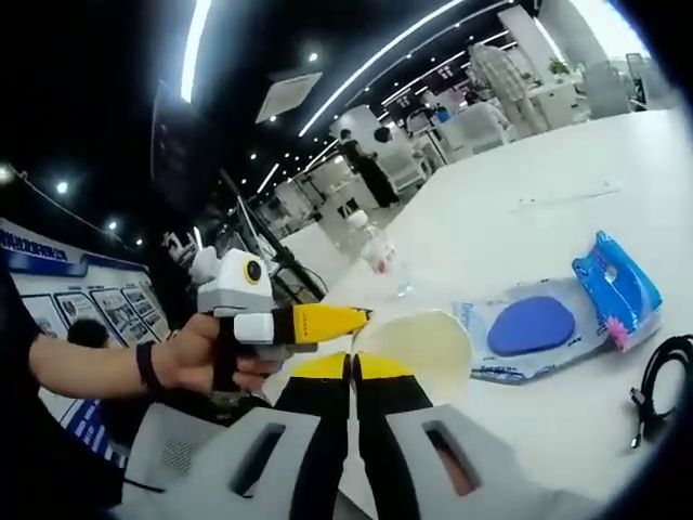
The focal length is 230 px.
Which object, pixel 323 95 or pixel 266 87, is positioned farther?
pixel 323 95

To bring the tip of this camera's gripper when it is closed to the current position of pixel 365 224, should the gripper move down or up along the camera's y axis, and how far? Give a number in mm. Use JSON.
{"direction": "up", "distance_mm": 109}

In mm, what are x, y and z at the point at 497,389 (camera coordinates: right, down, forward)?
(153, 139, 172)

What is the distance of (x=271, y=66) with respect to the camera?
6.302ft

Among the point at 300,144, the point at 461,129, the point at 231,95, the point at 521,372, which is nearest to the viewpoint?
the point at 521,372

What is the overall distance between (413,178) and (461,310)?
9.075 ft

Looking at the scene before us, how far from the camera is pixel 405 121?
119.42 inches

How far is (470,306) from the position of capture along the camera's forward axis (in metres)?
0.276

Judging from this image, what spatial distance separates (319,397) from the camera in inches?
2.93

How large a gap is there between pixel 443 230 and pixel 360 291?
25.5 cm

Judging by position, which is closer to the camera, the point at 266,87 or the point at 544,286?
the point at 544,286

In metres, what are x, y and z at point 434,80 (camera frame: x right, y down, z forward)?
(1.104, -2.307, 2.201)

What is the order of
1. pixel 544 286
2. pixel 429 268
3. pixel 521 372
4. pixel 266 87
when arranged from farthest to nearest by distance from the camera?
pixel 266 87
pixel 429 268
pixel 544 286
pixel 521 372

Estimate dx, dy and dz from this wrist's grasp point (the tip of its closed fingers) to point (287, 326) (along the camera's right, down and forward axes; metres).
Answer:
(-0.051, -0.011, 0.009)

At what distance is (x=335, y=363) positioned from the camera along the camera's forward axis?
101mm

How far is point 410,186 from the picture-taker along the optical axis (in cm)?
284.0

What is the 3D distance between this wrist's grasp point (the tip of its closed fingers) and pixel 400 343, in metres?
0.019

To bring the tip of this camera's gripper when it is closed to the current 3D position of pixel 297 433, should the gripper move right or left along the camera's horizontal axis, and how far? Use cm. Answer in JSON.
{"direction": "left", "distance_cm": 2.6}

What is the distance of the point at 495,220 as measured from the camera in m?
0.416

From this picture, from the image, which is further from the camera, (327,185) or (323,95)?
(327,185)

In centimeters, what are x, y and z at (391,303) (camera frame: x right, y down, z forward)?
(7.8, 9.1, 42.9)

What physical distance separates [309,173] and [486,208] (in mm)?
4941

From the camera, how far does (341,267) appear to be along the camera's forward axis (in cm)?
219.5

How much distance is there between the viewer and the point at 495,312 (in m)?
0.242

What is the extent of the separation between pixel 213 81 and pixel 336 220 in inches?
156.46

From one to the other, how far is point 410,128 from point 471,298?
3535 millimetres

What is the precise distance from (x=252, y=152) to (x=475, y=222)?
472.4 centimetres
